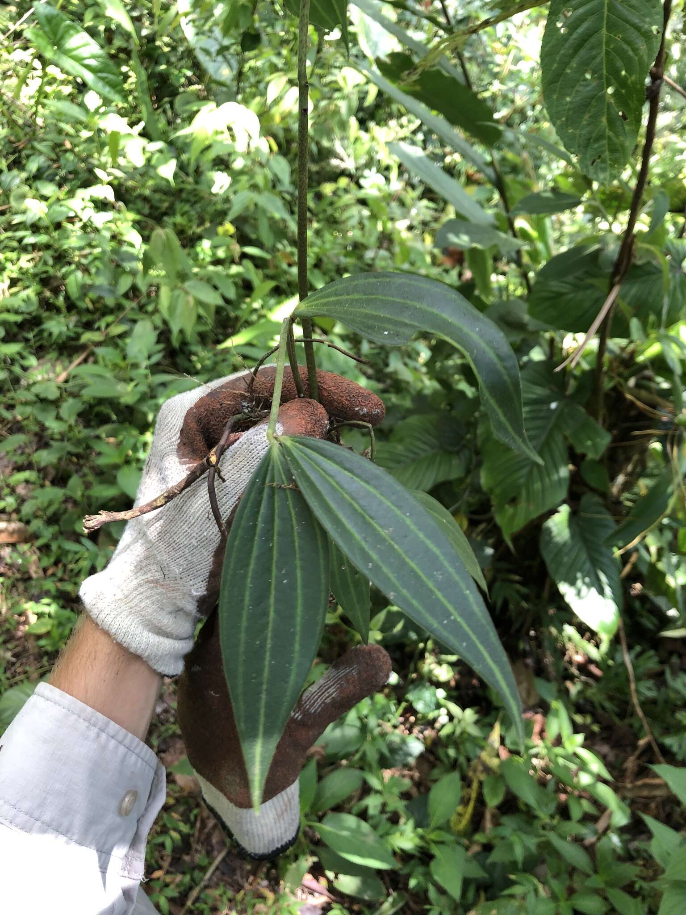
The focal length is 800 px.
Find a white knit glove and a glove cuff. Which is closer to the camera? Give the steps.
White knit glove: pixel (186, 525), depth ≈ 33.9 cm
Glove cuff: pixel (260, 824), depth ≈ 41.0 cm
Depths: 33.9 < 41.0
Answer: white knit glove
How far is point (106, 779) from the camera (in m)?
0.330
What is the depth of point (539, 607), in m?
0.598
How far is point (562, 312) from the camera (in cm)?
49.4
